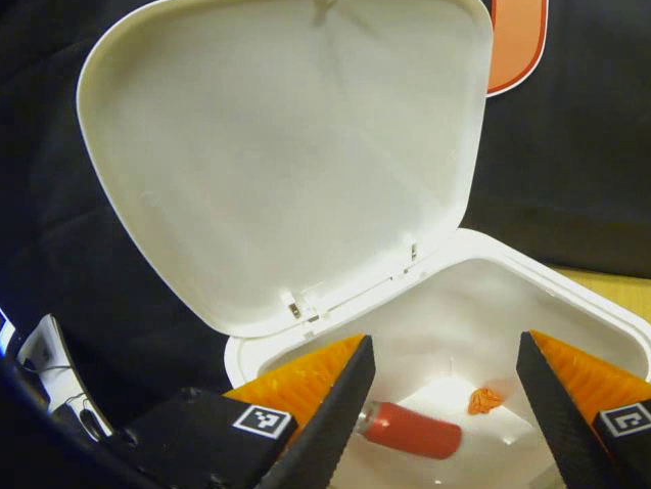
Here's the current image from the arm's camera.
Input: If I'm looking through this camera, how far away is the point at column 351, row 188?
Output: Approximately 15.1 centimetres.
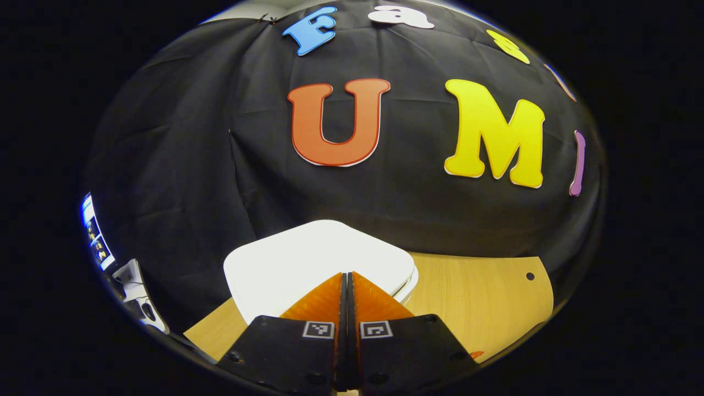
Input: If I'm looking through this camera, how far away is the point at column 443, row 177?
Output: Approximately 38.1 centimetres.
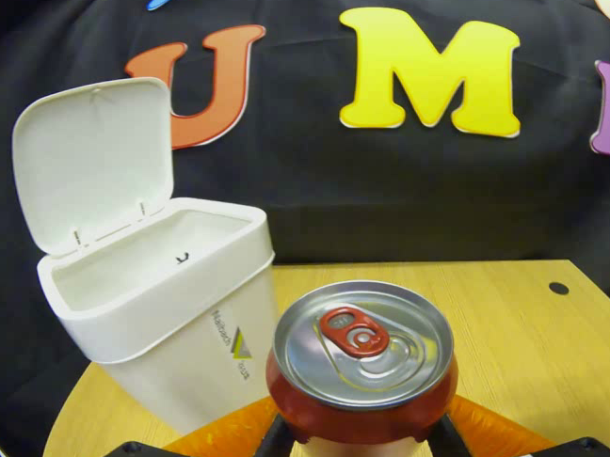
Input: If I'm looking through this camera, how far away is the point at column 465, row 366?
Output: Approximately 34.7 centimetres.
